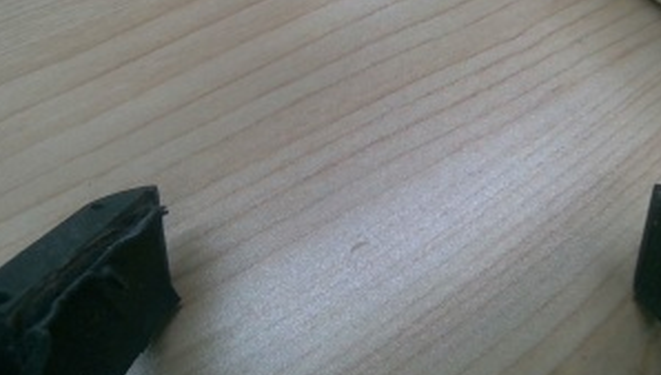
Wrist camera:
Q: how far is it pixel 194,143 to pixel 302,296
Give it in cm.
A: Approximately 4.5 centimeters.
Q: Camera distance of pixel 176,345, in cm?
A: Approximately 9.5 centimeters.
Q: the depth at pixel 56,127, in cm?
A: Approximately 11.7 centimeters.
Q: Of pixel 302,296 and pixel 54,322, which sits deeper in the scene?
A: Pixel 302,296.
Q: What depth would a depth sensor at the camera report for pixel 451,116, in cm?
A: Approximately 11.5 centimeters.
